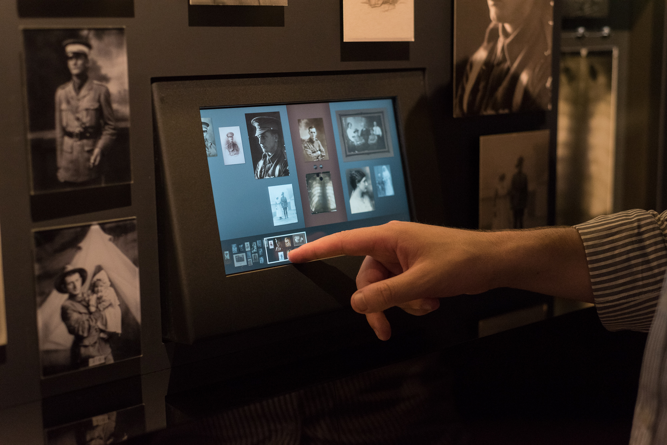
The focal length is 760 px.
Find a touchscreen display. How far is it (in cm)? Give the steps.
Position in the image: (300, 175)
Opposite edges: (214, 197), (398, 149)
Size in pixels = sqrt((398 - 214)^2 + (197 - 149)^2) = 190 px
True size: about 21.3 cm
Distance from the camera = focal length * true size / size in pixels = 760 * 21.3 / 190 = 85.2 cm
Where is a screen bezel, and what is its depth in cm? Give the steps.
Position in the image: (196, 207)
Opposite edges: (162, 291), (422, 71)
Size in pixels = sqrt((422 - 162)^2 + (291 - 71)^2) = 341 px
True size: about 35.9 cm
Distance from the camera = focal length * true size / size in pixels = 760 * 35.9 / 341 = 80.0 cm
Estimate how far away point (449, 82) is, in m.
0.997
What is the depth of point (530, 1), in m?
1.035
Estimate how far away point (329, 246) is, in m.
0.812
